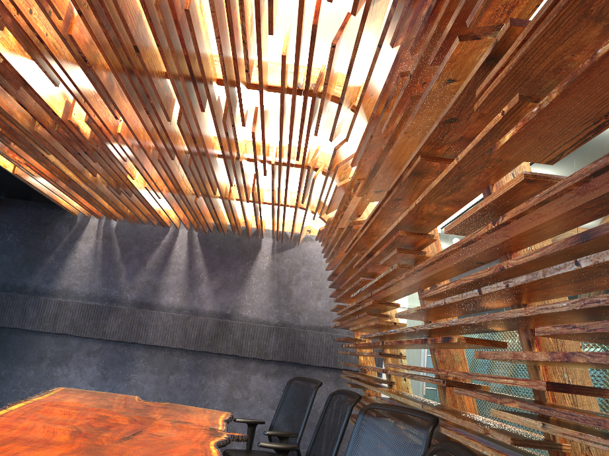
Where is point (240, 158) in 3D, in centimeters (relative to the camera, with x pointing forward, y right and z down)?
(483, -54, -58)

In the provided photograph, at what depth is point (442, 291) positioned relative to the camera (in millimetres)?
2524

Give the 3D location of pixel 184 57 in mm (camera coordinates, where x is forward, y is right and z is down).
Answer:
(3360, -719, -1012)

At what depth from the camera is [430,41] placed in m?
2.21

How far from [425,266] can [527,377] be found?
2.03 m

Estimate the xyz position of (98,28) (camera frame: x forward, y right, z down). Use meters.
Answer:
(3.03, -1.12, -1.08)

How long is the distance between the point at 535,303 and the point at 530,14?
41.3 inches

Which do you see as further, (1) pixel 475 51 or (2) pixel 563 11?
(1) pixel 475 51

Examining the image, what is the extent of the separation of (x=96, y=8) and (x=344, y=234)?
315 cm

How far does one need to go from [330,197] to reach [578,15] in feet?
14.0

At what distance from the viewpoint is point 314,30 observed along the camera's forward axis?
108 inches

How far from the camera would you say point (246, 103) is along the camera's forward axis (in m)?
3.96

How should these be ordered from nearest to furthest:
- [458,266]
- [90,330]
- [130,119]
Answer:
[458,266]
[130,119]
[90,330]

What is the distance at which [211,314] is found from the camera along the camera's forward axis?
27.5 feet

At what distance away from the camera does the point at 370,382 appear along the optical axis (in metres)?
5.67

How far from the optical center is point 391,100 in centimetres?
291

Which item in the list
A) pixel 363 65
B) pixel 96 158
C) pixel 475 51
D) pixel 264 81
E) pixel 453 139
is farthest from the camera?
pixel 96 158

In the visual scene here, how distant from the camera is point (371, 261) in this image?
4.05 m

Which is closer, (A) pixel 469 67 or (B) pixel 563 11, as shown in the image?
(B) pixel 563 11

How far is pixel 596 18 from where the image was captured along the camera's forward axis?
1.29 m

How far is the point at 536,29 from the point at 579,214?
1.75 feet

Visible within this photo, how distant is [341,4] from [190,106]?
3.99 ft

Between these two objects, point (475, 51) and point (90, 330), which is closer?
point (475, 51)
